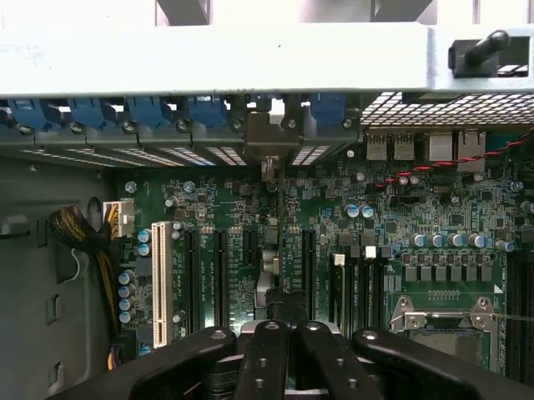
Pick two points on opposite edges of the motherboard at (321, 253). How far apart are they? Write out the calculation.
Physical size ≈ 28.3 cm
Edges: (120, 242), (523, 265)
Size in pixels = √((523 − 120)² + (265 − 242)²) = 404 px
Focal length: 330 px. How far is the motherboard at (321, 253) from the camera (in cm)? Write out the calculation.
Depth = focal length × physical size / size in pixels = 330 × 28.3 / 404 = 23.1 cm
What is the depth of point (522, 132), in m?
0.207
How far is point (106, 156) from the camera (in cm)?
16.1
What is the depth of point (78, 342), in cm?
20.0
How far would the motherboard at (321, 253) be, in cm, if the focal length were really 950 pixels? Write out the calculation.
Depth = focal length × physical size / size in pixels = 950 × 28.3 / 404 = 66.5 cm
